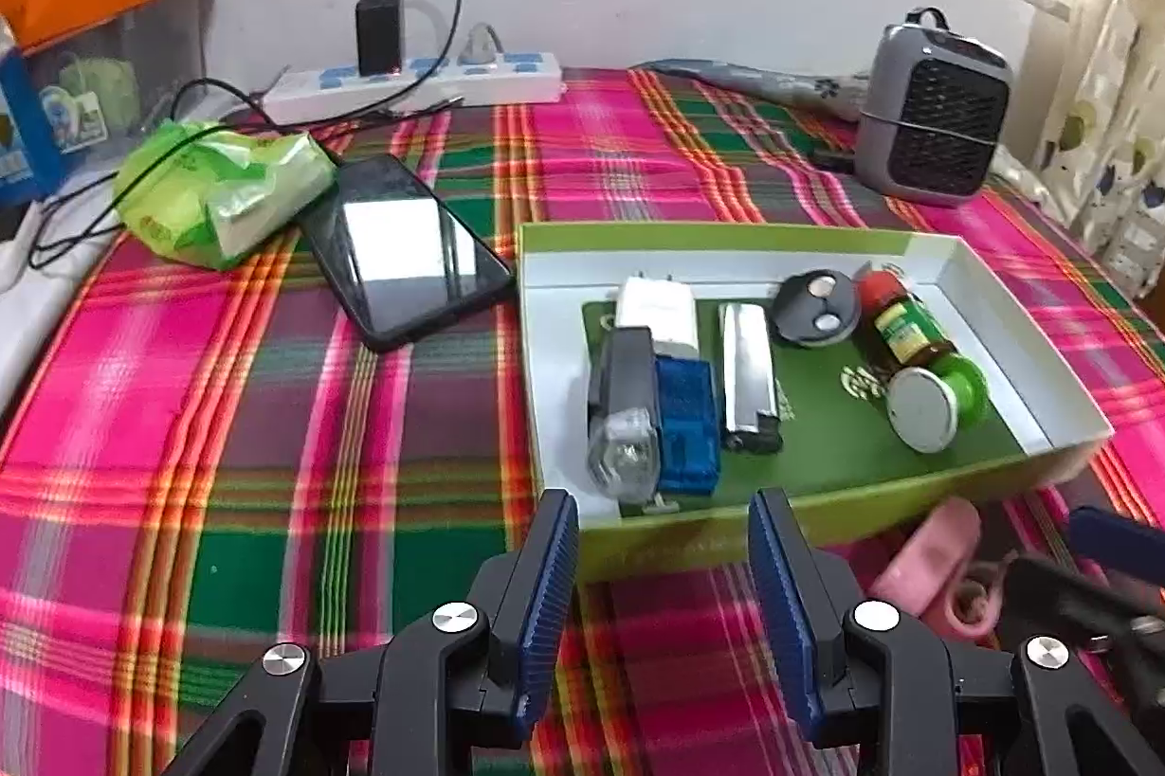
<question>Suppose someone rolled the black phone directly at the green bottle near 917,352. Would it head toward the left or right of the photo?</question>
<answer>right</answer>
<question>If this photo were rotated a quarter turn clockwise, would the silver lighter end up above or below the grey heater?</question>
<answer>above</answer>
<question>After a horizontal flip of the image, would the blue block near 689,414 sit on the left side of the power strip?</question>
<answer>yes</answer>
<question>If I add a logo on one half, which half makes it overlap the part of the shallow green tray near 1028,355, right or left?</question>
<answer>right</answer>
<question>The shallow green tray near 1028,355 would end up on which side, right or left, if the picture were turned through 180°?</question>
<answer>left</answer>
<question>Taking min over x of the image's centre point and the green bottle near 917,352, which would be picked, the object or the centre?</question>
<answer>the centre</answer>
